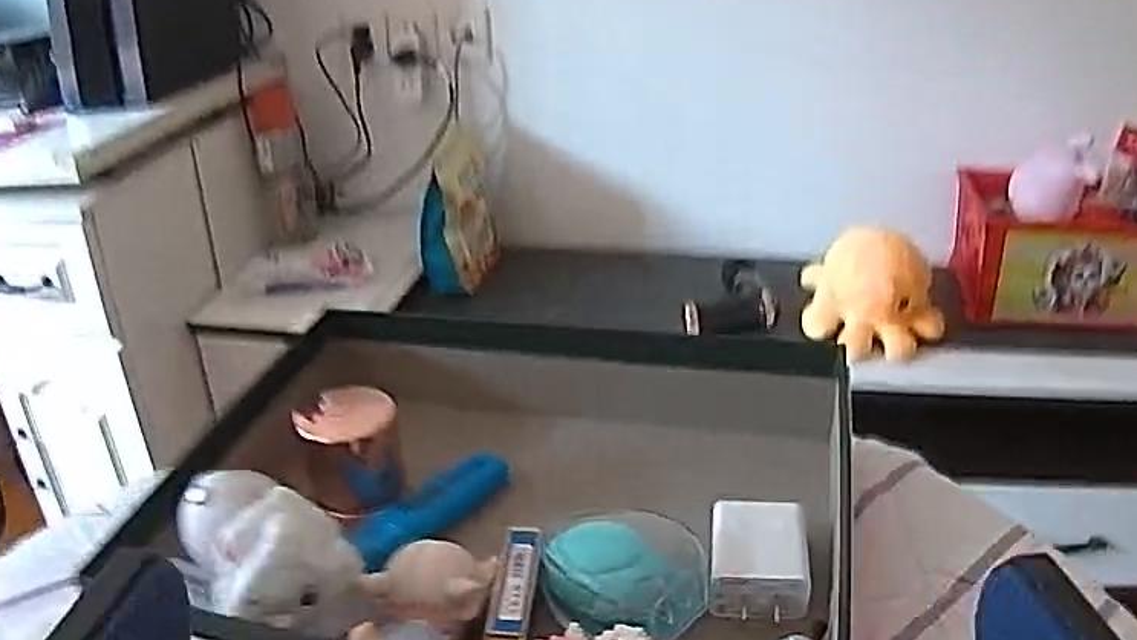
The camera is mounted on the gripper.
Prompt: Compute the norm of the vector from the red box at (1091,271) to the white charger block at (759,541).
Response: Approx. 104.7 centimetres

Prompt: the white charger block at (759,541) how wide
Response: Approx. 3.9 centimetres

Prompt: Which lies at a shorter distance from the camera: the red box or the white charger block at (759,541)?
Response: The white charger block

